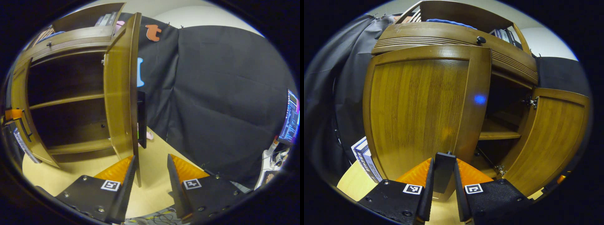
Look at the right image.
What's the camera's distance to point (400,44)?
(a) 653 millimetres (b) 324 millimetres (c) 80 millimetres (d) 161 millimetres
d
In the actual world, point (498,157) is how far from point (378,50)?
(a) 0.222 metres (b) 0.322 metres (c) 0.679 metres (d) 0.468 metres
c
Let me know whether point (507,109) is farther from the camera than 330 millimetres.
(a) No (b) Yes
b
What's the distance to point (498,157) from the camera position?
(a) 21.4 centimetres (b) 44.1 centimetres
b
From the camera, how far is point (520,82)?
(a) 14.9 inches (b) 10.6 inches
b
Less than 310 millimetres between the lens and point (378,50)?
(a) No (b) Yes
b
